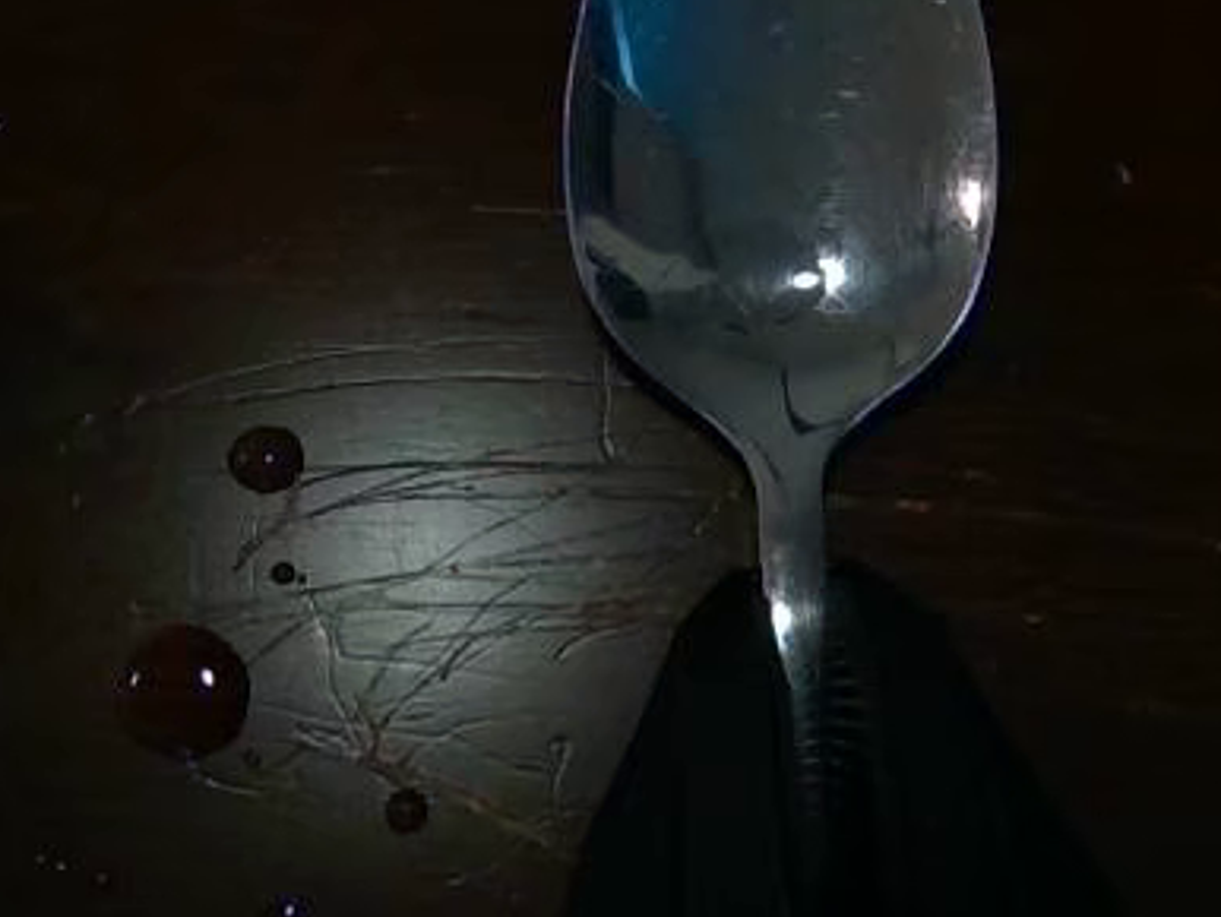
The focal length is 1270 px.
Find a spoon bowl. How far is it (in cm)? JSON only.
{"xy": [792, 86], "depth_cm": 11.0}
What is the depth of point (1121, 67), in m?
0.124
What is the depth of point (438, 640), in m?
0.122
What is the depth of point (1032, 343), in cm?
11.9
